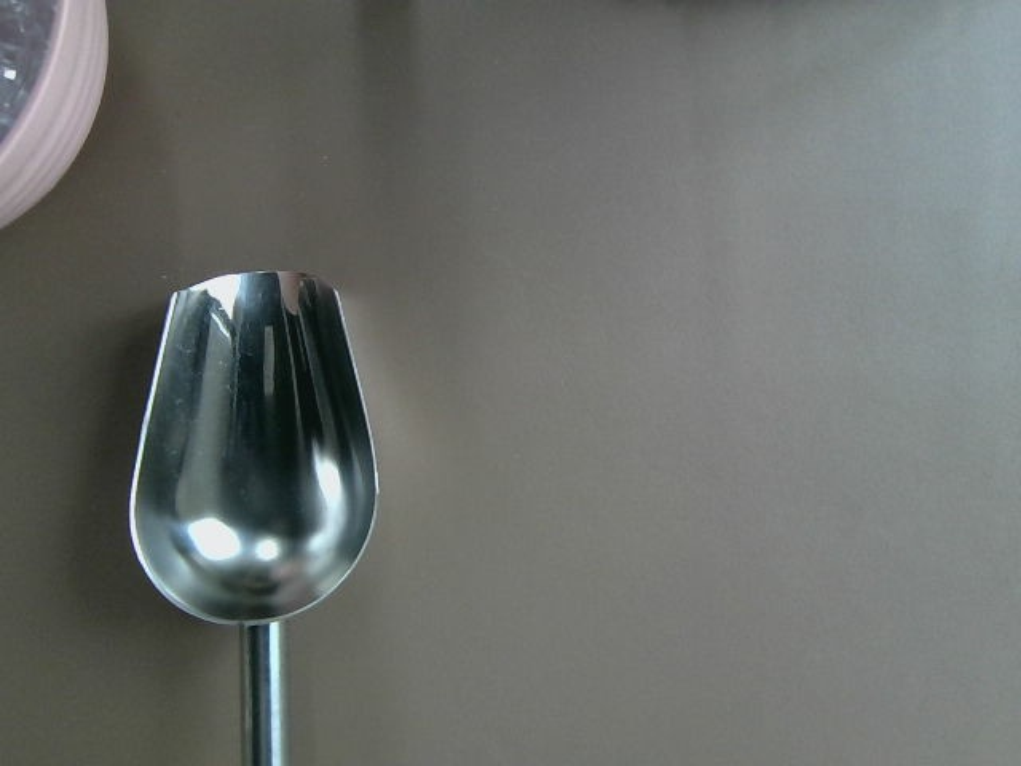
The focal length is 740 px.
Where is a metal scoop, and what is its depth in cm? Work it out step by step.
Pixel: (252, 490)
Edges: (133, 494), (367, 536)
Apparent size = sqrt((367 - 133)^2 + (536 - 494)^2) = 238 px
Real size ≈ 9.6 cm
Distance from the camera = focal length * real size / apparent size = 740 * 9.6 / 238 = 29.8 cm
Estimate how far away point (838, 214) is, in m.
0.358
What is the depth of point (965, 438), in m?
0.364
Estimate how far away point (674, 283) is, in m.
0.353
